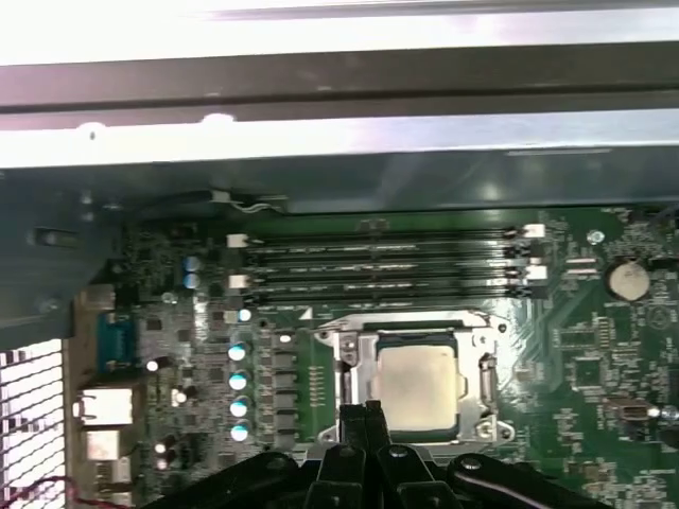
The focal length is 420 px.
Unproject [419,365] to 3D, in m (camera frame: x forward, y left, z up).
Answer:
(0.213, -0.042, -0.054)

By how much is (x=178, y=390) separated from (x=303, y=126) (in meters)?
0.184

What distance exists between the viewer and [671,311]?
222 millimetres

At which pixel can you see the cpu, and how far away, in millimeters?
(417,388), 213 millimeters

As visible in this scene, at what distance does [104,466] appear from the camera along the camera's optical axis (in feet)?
0.677

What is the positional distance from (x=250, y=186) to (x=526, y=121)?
11.9 centimetres

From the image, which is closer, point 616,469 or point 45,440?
point 45,440

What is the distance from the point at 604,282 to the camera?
22.1cm

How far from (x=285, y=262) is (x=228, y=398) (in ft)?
0.256

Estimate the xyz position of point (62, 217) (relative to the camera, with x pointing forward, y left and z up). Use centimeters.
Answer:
(14.6, 9.6, 1.4)

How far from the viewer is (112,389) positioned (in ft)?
0.635

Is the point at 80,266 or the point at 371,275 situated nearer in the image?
the point at 80,266

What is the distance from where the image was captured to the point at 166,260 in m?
0.224

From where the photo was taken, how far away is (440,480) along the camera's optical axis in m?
0.104

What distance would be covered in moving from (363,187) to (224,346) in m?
0.115

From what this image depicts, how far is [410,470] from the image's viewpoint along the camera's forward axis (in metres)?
0.102

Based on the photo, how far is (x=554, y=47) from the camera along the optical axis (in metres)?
0.073

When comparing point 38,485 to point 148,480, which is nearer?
point 38,485
